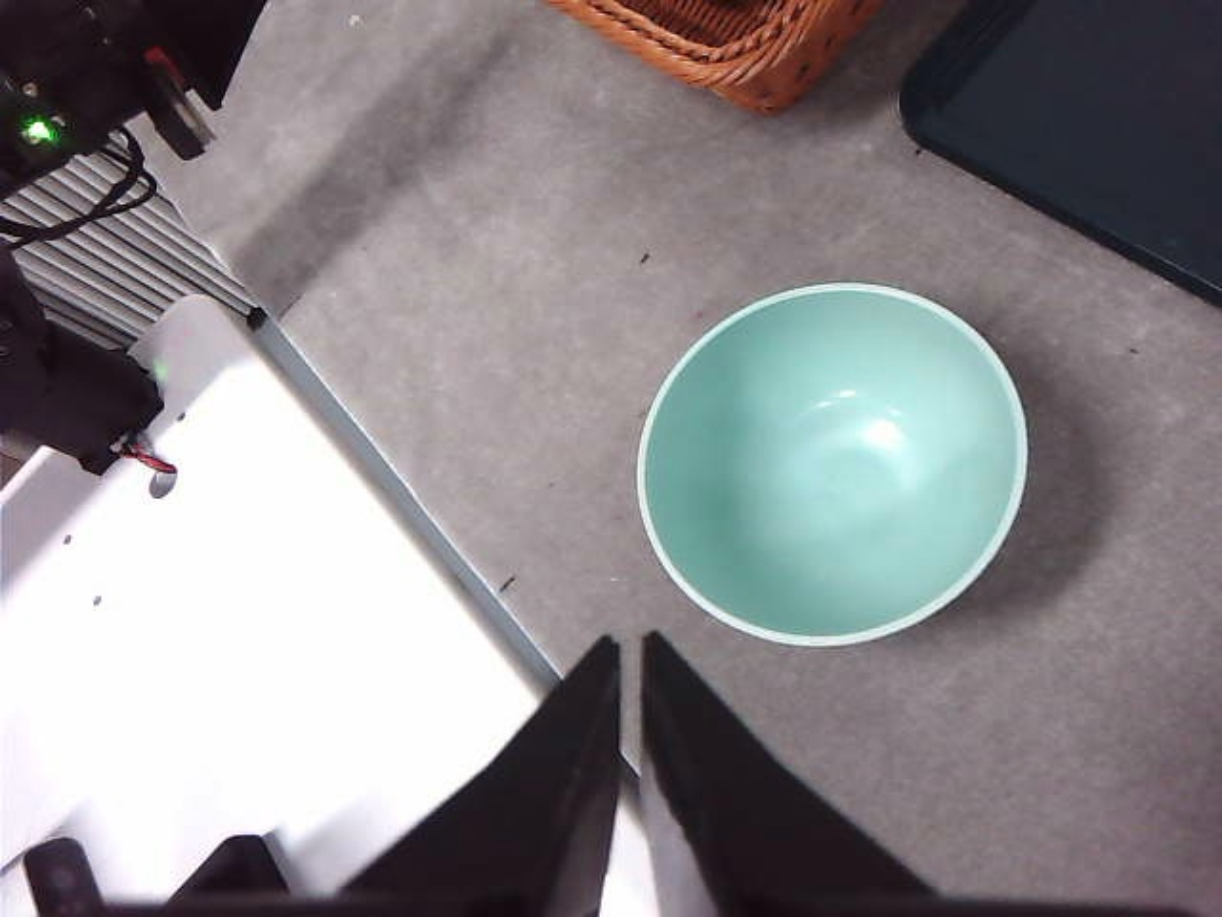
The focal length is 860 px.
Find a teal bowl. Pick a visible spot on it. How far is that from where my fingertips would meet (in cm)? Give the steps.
Where the fingertips would meet: at (633, 662), depth ≈ 12.3 cm
Teal bowl: at (835, 461), depth ≈ 31.9 cm
Ahead = object depth - fingertip depth = 31.9 - 12.3 = 19.6 cm
Right of the fingertips ≈ 7.7 cm
Down from the fingertips ≈ -2.8 cm
Total distance = sqrt(ahead^2 + right^2 + down^2) = sqrt(19.6^2 + 7.7^2 + (-2.8)^2) = 21.2 cm
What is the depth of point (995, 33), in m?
0.35
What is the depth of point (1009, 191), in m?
0.33
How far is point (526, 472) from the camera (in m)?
0.38
